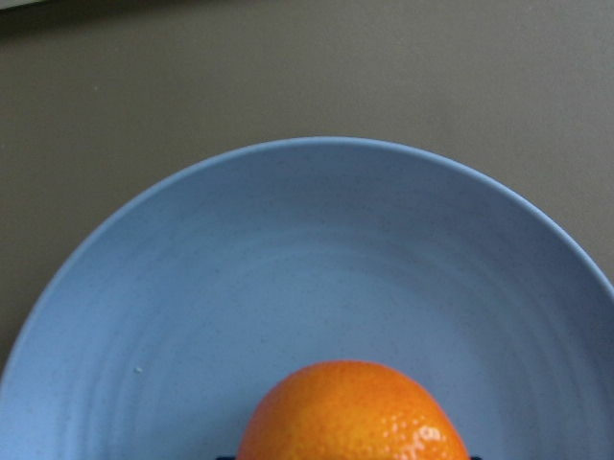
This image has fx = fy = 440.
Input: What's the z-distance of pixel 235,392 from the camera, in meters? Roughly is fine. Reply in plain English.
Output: Pixel 235,392 sits 0.17 m from the camera.
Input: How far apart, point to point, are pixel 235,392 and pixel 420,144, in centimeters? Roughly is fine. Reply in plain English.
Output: From pixel 235,392 to pixel 420,144 it is 12 cm.
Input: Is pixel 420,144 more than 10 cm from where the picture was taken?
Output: yes
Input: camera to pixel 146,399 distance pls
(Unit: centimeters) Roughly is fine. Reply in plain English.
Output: The distance from the camera to pixel 146,399 is 17 cm.
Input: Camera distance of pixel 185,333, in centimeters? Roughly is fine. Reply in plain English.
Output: The z-distance from the camera to pixel 185,333 is 17 cm.
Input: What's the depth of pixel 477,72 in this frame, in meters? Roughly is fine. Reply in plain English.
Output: Seen from the camera, pixel 477,72 lies at a depth of 0.19 m.
